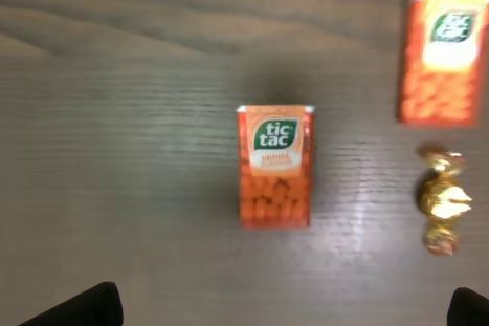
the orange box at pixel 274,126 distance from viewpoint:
16.7 centimetres
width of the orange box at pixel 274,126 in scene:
3.6 centimetres
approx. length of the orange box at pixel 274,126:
6.3 centimetres
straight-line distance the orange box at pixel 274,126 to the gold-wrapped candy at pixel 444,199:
9.8 centimetres
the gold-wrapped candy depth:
17.9 centimetres
